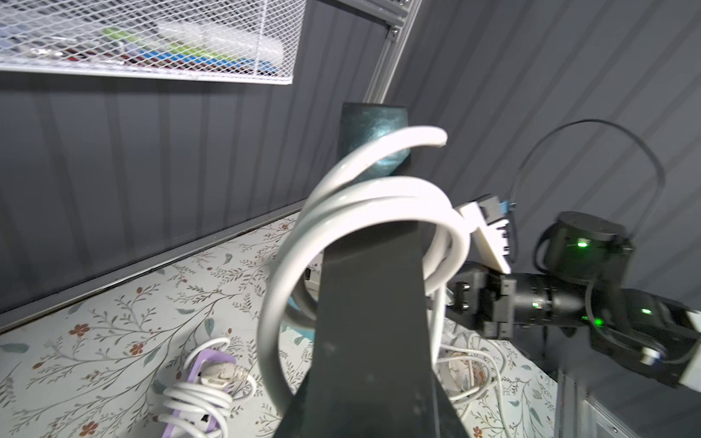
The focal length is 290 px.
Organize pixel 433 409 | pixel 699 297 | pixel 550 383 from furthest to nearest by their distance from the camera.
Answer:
pixel 550 383
pixel 699 297
pixel 433 409

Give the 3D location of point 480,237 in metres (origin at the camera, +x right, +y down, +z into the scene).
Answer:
(0.151, 0.020, 0.321)

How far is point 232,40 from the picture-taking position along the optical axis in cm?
30.9

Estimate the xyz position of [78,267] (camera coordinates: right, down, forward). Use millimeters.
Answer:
(-402, 67, 450)

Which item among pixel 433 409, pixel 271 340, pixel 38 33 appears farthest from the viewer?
pixel 38 33

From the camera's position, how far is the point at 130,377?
388mm

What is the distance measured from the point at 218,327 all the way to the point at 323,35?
1.648ft

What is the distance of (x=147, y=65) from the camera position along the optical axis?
0.829 ft

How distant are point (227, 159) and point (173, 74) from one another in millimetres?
277

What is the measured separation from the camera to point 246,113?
503 millimetres

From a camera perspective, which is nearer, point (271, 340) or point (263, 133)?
point (271, 340)

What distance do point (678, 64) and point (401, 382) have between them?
2.149ft

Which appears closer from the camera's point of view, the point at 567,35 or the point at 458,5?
the point at 567,35

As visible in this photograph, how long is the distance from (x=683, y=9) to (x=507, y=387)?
661mm

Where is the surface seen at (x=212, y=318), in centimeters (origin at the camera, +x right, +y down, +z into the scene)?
(-22.2, 15.1, 47.7)

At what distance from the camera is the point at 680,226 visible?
0.454m

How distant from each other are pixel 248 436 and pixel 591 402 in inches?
28.60

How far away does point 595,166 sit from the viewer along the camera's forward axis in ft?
1.654

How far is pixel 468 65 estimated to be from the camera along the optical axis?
589mm

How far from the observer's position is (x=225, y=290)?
0.517 m

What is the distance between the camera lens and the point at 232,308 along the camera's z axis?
500 millimetres

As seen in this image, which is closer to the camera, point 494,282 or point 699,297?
point 494,282

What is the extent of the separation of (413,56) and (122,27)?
1.827 ft
